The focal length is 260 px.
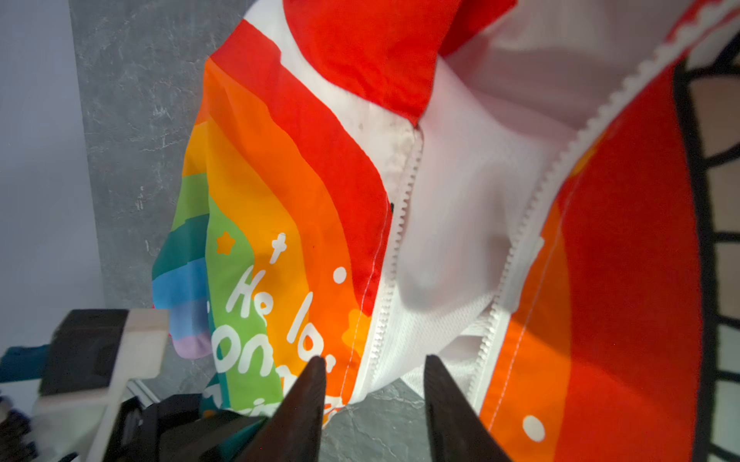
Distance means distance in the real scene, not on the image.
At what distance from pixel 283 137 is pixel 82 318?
5.72 inches

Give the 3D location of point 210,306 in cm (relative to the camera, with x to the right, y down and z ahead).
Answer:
(-10.6, 5.1, 16.8)

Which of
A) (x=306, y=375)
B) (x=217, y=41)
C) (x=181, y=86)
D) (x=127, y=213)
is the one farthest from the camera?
(x=127, y=213)

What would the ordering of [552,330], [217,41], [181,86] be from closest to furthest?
[552,330]
[217,41]
[181,86]

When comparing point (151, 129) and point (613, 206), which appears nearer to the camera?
point (613, 206)

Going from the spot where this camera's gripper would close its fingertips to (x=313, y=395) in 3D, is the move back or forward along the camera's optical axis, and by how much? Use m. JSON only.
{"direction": "back", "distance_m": 0.019}

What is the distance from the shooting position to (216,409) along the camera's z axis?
6.68 inches

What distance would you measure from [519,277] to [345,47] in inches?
4.50

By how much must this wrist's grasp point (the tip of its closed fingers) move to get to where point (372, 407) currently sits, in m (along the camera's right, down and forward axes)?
(0.000, 0.078, 0.098)

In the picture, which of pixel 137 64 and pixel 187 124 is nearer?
pixel 187 124

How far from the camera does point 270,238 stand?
6.44 inches

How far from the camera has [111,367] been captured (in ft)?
0.465

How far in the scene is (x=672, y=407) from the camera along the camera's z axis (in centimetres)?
8.8

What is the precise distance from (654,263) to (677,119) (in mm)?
42

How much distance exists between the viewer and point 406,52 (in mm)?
100

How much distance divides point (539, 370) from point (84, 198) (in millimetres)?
603

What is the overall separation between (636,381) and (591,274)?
1.50 inches

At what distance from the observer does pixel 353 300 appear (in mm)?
139

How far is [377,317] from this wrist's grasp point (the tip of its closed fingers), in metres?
0.031

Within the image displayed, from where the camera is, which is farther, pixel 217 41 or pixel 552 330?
pixel 217 41

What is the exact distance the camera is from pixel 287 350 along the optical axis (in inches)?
6.18

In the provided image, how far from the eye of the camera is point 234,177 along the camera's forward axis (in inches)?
6.63

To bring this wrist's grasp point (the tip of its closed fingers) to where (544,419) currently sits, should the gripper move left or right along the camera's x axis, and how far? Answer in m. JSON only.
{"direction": "right", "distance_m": 0.072}

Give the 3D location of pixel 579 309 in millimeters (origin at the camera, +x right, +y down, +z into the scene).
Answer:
(78, 31, 98)

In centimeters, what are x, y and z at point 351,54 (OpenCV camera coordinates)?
(-0.9, -6.6, 11.0)

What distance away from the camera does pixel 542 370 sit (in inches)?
4.20

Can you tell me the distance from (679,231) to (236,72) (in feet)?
0.715
